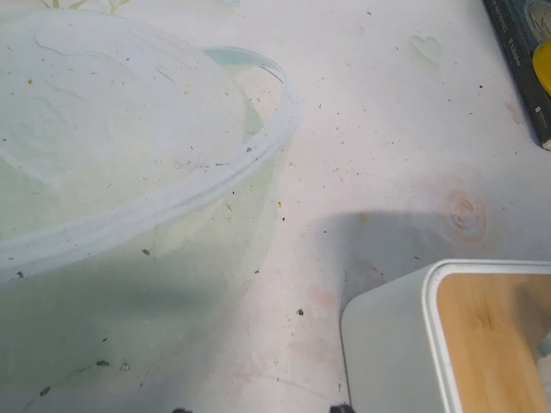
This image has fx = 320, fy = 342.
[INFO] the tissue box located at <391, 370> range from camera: 12.9 centimetres
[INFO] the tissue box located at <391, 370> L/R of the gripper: Right
